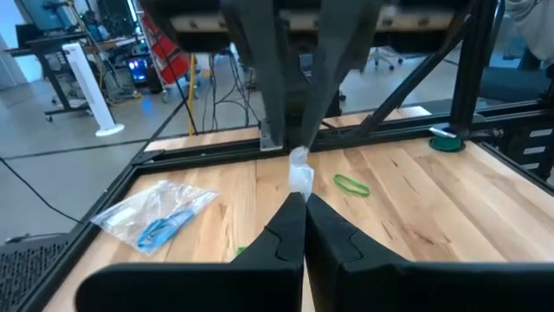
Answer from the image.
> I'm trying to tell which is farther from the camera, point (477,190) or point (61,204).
point (61,204)
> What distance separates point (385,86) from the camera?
about 3.31 metres
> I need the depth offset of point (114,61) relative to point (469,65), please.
about 3.72 metres
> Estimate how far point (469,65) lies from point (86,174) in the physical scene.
about 2.70 metres
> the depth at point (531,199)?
about 0.41 metres
